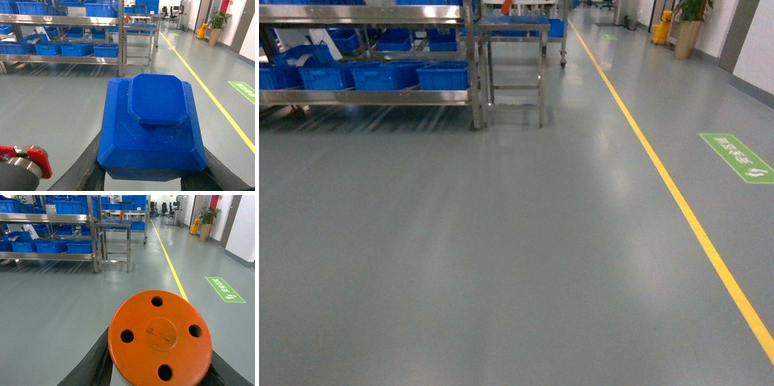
[request] i need the depth for the spot at pixel 182,132
Use meters. Format: JSON
[reply] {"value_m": 0.068}
[request] i need the depth for the red-edged metal knob seen at 35,159
Use meters. Format: JSON
[reply] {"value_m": 0.367}
[request] i need the depth for the spot at pixel 146,179
Use meters. Format: JSON
[reply] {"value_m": 0.080}
